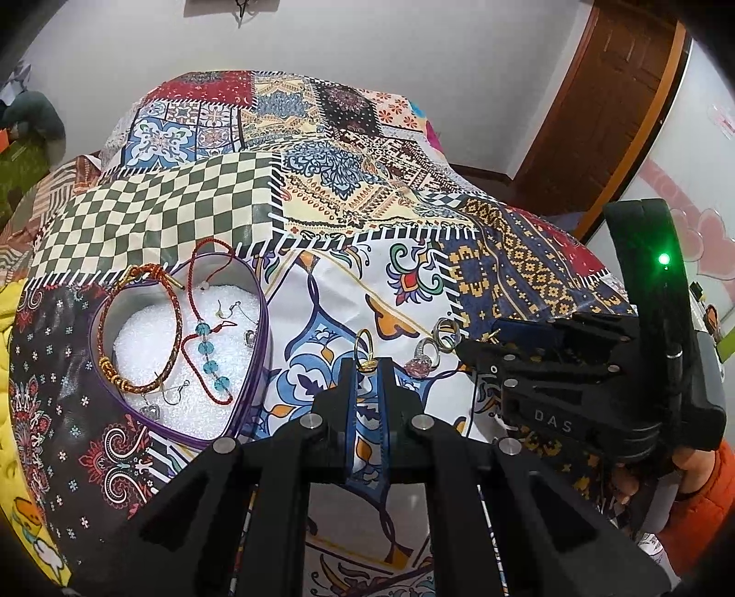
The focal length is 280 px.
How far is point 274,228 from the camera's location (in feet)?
0.56

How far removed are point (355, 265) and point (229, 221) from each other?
3.59 inches

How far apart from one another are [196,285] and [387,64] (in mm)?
1505

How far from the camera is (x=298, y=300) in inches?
6.47

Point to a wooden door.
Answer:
(611, 104)

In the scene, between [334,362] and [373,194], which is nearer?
[334,362]

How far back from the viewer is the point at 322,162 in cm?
22.6

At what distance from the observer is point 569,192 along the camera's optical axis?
1.40m

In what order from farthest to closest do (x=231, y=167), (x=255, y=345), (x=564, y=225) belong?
1. (x=564, y=225)
2. (x=231, y=167)
3. (x=255, y=345)

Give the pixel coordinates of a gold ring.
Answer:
(365, 341)

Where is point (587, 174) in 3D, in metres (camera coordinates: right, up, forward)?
(1.348, 0.750, 1.227)

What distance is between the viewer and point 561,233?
0.27 m

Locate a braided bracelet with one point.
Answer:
[172,312]

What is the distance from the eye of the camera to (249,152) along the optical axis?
0.665 ft

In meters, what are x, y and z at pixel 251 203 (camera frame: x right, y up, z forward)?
(-0.079, 0.062, 0.172)

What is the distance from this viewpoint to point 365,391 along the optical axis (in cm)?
14.5

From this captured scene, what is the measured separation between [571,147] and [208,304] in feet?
6.78

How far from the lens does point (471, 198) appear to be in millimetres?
300

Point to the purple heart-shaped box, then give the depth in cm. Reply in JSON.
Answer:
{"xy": [262, 368], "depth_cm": 11.8}

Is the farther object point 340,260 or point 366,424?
point 340,260

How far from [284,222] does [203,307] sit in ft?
0.25
